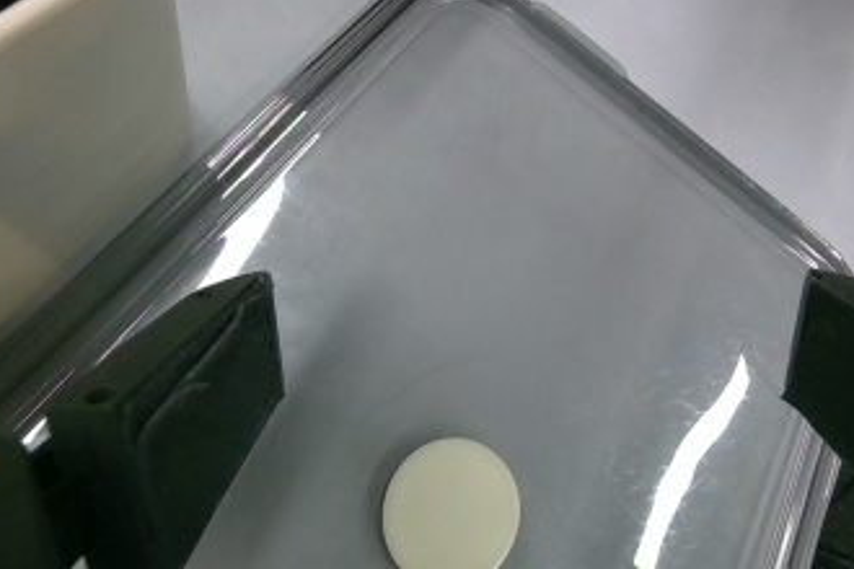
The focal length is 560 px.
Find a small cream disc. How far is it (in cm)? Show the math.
Position in the image: (448, 500)
Endpoints: (384, 503), (518, 503)
Size in pixels = 518 - 384 = 134 px
Actual size ≈ 3.4 cm
Distance from the camera = focal length * actual size / size in pixels = 560 * 3.4 / 134 = 14.2 cm
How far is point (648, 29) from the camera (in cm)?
21.6
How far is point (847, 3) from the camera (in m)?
0.263
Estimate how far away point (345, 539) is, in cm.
13.3
